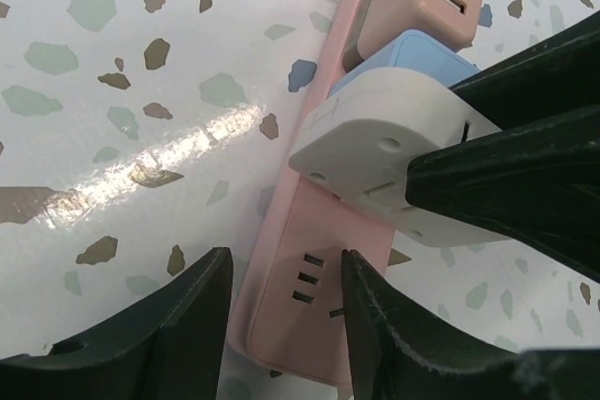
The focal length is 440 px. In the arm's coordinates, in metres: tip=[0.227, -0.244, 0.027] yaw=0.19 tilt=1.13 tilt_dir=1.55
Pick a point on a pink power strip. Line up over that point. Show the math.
Pink power strip: at (288, 321)
Going straight down, the gripper lands at: (285, 257)
Gap right in the picture ≈ -0.001 m
Gap up in the picture ≈ -0.020 m
Picture right, in the arm's axes = (cos(yaw), sin(yaw)) = (cos(0.19), sin(0.19)) = (0.982, 0.189)
Picture up, in the arm's axes = (-sin(yaw), cos(yaw)) = (-0.189, 0.982)
Move = gap right * picture right + gap up * picture up = -0.001 * (0.982, 0.189) + (-0.020) * (-0.189, 0.982) = (0.003, -0.020) m
Goal = tip + move = (0.227, -0.244) + (0.003, -0.020) = (0.230, -0.264) m
Distance to move = sqrt(0.003^2 + (-0.020)^2) = 0.02022 m
Lined up before the move (within 0.02 m)? 0.02022 >= 0.02, so no
